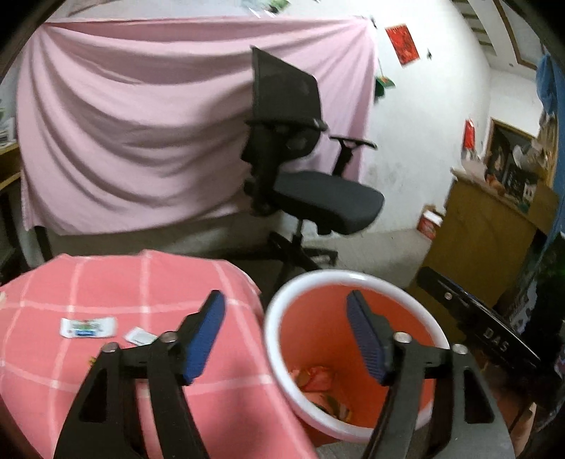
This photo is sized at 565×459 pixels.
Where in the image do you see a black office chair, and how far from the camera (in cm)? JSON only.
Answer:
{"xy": [311, 190], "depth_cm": 65.5}

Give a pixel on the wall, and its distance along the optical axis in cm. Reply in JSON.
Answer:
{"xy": [406, 129], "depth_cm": 128.2}

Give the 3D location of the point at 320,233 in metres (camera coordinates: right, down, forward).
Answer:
(0.141, -0.019, 0.822)

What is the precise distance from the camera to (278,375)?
0.566 ft

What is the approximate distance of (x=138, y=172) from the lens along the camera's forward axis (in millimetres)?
707

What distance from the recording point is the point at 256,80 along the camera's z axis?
54.6 centimetres

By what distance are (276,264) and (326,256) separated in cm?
27.0

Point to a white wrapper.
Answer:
(88,327)

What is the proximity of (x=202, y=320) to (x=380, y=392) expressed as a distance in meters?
0.398

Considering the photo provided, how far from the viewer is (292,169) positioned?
101.4cm

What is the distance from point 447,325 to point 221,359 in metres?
0.917

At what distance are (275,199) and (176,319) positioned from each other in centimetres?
46.6

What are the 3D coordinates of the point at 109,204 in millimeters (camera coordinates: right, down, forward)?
(-729, -142, 683)

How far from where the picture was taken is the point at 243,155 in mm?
665

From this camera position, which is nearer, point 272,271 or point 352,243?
point 272,271

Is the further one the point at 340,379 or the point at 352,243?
the point at 352,243

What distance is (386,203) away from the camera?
159.3cm

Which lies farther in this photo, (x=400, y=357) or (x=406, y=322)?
(x=406, y=322)

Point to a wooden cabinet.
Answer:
[487, 229]

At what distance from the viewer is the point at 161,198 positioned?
2.631 feet

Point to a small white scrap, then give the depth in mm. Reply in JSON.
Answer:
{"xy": [139, 335], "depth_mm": 161}

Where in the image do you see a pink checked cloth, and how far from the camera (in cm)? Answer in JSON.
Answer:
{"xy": [105, 282], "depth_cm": 19.6}

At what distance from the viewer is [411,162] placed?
58.60 inches
